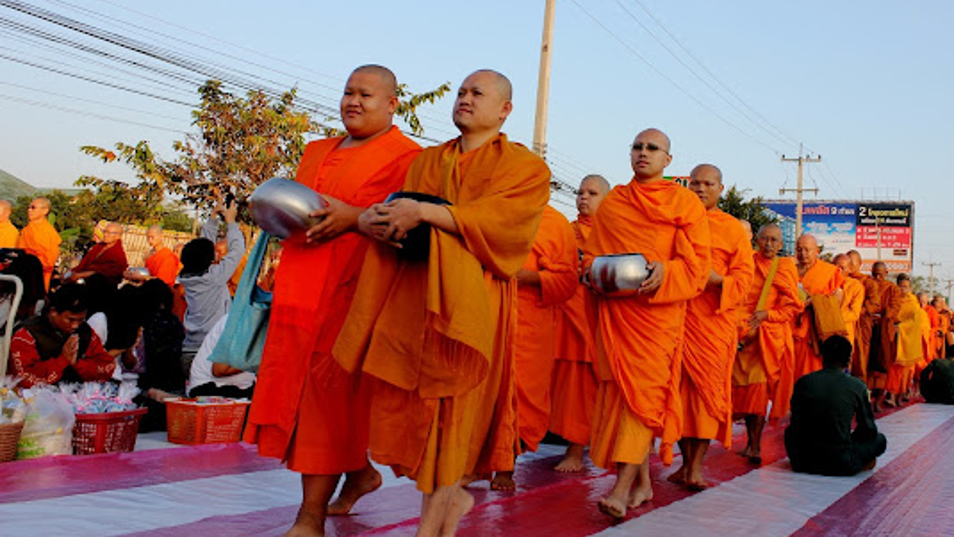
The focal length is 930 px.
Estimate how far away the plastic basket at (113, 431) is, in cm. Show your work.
Endpoints: (72, 434), (139, 429)
Physical size ≈ 35.1 cm
Size in the image = √((139 − 72)² + (434 − 429)²) = 67 px
Depth = focal length × physical size ÷ size in the image = 930 × 35.1 ÷ 67 = 487.2 cm
